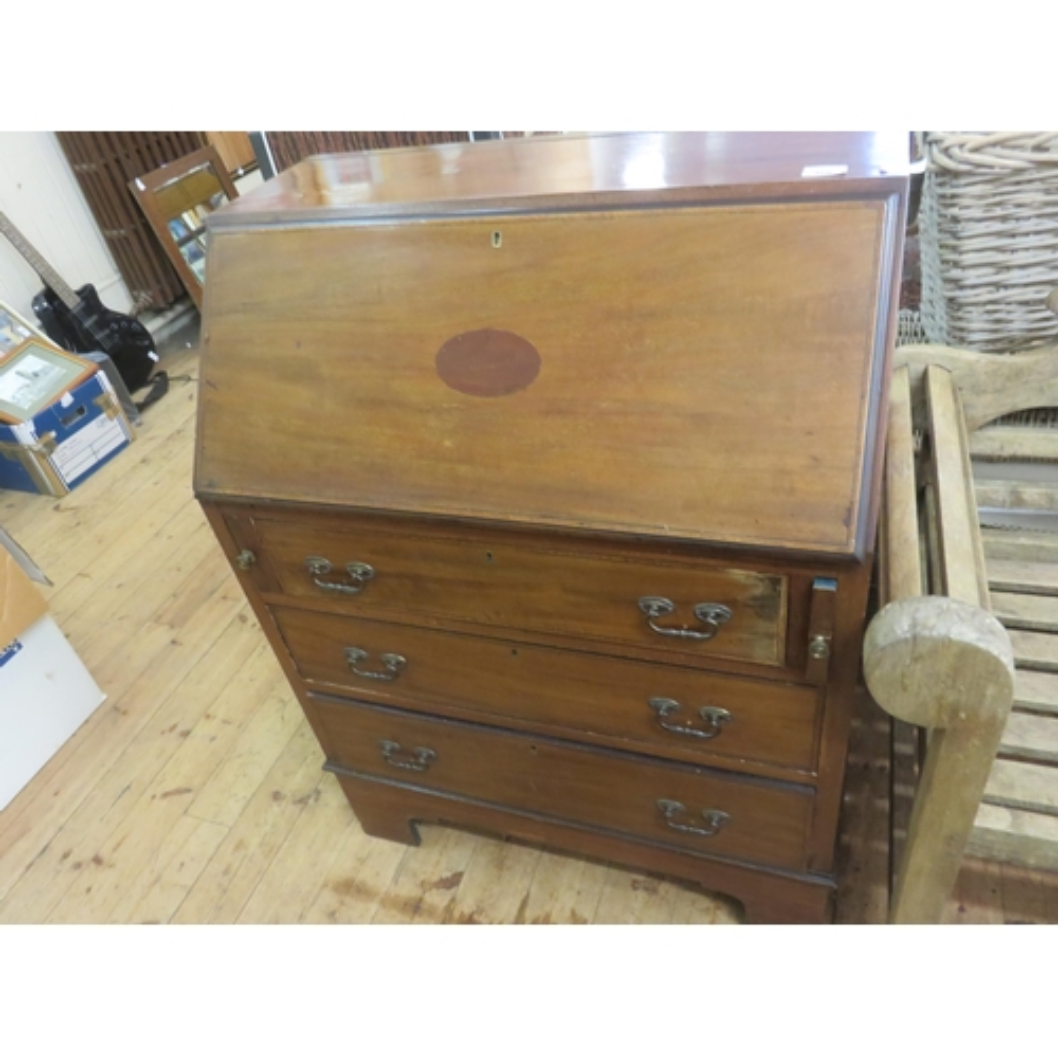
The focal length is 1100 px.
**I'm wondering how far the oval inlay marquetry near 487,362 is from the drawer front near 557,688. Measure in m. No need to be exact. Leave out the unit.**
0.4

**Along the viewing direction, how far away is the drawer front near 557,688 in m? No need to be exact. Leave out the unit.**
1.4

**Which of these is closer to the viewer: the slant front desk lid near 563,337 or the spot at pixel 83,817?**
slant front desk lid near 563,337

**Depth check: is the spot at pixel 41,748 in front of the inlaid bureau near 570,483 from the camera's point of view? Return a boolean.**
false

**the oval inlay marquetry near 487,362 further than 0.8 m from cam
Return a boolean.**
true

